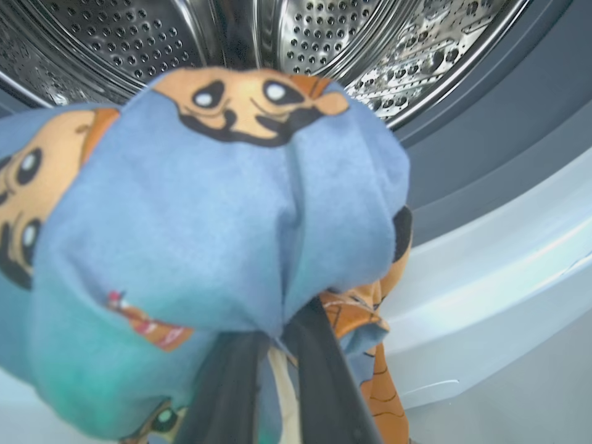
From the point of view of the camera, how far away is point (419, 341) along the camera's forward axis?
0.185m

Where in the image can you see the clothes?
(170, 215)

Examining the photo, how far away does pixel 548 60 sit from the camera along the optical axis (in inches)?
5.32

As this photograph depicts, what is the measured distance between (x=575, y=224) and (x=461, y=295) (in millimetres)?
70

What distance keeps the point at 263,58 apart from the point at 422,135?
0.278 m

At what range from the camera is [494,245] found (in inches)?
6.38

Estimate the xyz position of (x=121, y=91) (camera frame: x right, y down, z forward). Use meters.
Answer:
(-0.219, -0.164, 0.364)

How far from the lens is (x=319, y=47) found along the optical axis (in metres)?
0.380

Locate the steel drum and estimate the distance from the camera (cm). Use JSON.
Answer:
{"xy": [324, 37], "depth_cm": 37.4}

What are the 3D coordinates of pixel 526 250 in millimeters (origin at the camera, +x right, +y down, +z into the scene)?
(129, 16, 171)

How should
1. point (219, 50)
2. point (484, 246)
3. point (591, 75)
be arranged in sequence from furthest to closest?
1. point (219, 50)
2. point (484, 246)
3. point (591, 75)

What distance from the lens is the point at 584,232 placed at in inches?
6.40

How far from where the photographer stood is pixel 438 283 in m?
0.175

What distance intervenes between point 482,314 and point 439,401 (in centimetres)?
28.3

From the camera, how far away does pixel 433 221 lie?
131 mm

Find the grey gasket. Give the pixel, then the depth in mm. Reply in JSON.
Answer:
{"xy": [485, 148], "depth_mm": 137}

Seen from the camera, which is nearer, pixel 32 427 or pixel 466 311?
pixel 32 427

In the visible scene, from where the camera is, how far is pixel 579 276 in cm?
17.7

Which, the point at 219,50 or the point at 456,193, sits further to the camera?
the point at 219,50
